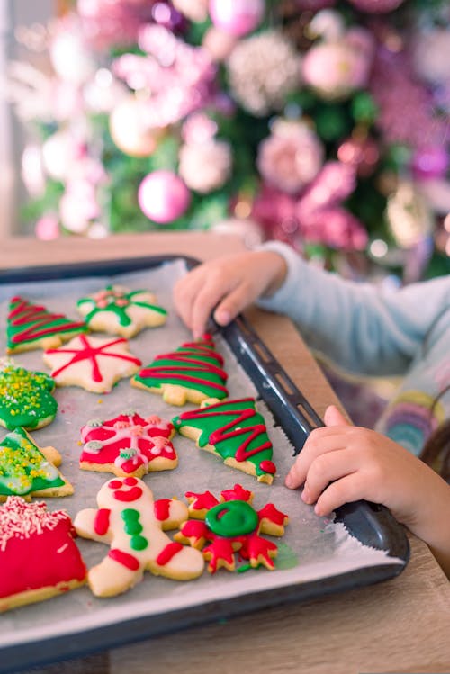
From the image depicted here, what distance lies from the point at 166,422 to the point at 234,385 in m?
0.11

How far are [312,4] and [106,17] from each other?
1.53 feet

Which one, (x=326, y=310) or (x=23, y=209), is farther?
(x=23, y=209)

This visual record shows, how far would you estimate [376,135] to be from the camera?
5.91 ft

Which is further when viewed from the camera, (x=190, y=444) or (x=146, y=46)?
(x=146, y=46)

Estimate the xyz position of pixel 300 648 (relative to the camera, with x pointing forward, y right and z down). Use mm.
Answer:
(487, 51, 211)

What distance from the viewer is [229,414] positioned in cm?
73

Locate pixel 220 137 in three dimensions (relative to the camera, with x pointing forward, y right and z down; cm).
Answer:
(171, -1, -48)

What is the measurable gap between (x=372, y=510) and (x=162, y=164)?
129 cm

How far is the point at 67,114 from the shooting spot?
1.86 m

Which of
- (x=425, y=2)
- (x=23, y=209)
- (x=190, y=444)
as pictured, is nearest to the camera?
(x=190, y=444)

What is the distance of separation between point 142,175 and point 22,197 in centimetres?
81

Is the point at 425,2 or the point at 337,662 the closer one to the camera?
the point at 337,662

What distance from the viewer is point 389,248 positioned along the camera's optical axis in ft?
6.13

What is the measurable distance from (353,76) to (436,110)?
11.4 inches

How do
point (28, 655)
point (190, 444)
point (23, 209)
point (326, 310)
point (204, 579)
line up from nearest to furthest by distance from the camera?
point (28, 655)
point (204, 579)
point (190, 444)
point (326, 310)
point (23, 209)

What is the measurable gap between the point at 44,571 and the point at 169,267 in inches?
23.7

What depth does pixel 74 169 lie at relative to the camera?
1.88 metres

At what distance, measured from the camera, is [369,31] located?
1674mm

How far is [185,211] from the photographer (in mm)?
1793

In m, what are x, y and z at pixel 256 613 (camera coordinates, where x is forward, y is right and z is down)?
(0.50, 0.02, 0.19)

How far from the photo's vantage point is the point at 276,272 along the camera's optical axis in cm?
99

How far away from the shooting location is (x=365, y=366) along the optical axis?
1.13 m
